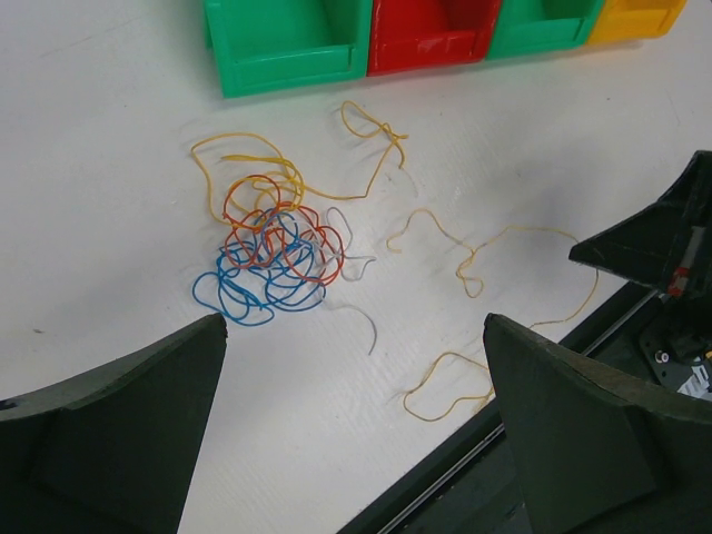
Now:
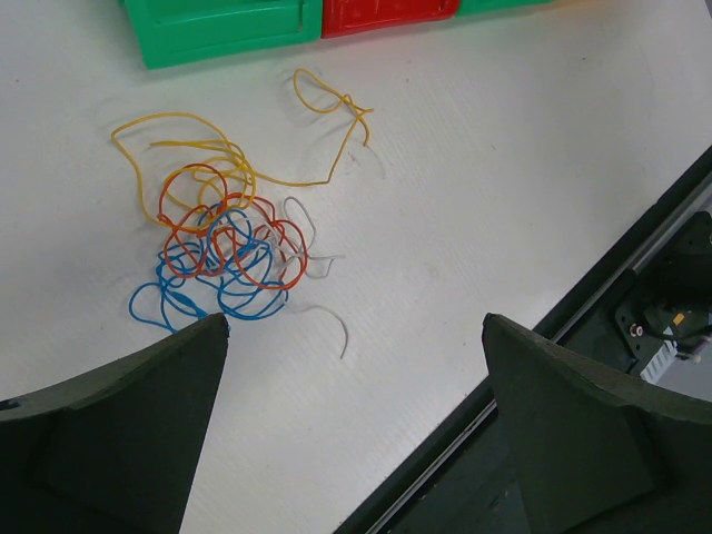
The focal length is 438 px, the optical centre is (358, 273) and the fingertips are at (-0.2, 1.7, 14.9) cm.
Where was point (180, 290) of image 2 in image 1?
[234, 279]
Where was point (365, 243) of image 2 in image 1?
[396, 252]
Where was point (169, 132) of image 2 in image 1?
[237, 149]
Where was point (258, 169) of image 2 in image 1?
[307, 184]
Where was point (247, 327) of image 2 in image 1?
[288, 318]
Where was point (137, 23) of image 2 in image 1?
[221, 62]
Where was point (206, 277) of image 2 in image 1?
[257, 269]
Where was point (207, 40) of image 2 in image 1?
[273, 76]
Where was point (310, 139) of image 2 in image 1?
[353, 160]
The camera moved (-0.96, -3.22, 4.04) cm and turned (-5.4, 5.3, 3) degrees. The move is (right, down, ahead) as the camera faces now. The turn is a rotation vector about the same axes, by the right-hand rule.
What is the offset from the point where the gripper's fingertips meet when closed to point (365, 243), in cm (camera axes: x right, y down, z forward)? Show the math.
In image 1: (396, 252)
Lens distortion: small
Corrected for the turn = (396, 252) rotated by (5.4, -5.3, -3) degrees = (353, 210)
Shift in y = 210 − 243 = -33 px
Pixels from centre = 210 − 273 = -63 px
Depth = (focal length × move down − pixels from centre × move ahead) ÷ shift = (438 × (-3.22) − (-63) × 4.04) ÷ (-33) = (-1410.36 − (-254.52)) ÷ (-33) = -1155.84 ÷ (-33) = 35.0 cm
Right of the camera = (x − centre x) × depth ÷ focal length = (365 − 358) × 35.0 ÷ 438 = 0.6 cm
Down from the camera = (y − centre y) × depth ÷ focal length = (243 − 273) × 35.0 ÷ 438 = -2.4 cm
Offset = (right, down, depth) − fingertips = (0.6, -2.4, 35.0) − (-0.2, 1.7, 14.9) = (0.8, -4.1, 20.1) cm
Would the fingertips close on that exact spot? no
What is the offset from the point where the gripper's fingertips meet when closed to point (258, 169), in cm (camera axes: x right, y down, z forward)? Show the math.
In image 1: (307, 184)
Lens distortion: small
Corrected for the turn = (307, 184) rotated by (5.4, -5.3, -3) degrees = (258, 142)
Shift in y = 142 − 169 = -27 px
Pixels from centre = 142 − 273 = -131 px
Depth = (focal length × move down − pixels from centre × move ahead) ÷ shift = (438 × (-3.22) − (-131) × 4.04) ÷ (-27) = (-1410.36 − (-529.24)) ÷ (-27) = -881.12 ÷ (-27) = 32.6 cm
Right of the camera = (x − centre x) × depth ÷ focal length = (258 − 358) × 32.6 ÷ 438 = -7.4 cm
Down from the camera = (y − centre y) × depth ÷ focal length = (169 − 273) × 32.6 ÷ 438 = -7.7 cm
Offset = (right, down, depth) − fingertips = (-7.4, -7.7, 32.6) − (-0.2, 1.7, 14.9) = (-7.2, -9.4, 17.7) cm
Would the fingertips close on that exact spot? no
